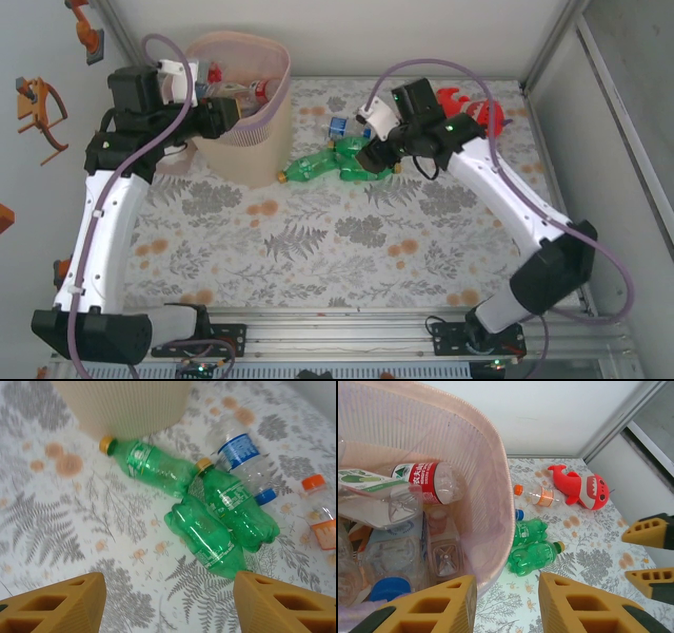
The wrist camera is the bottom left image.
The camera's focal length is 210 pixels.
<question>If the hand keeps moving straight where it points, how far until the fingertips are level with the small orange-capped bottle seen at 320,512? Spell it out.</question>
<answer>Twenty-four centimetres</answer>
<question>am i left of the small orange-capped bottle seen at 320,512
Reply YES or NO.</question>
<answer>YES</answer>
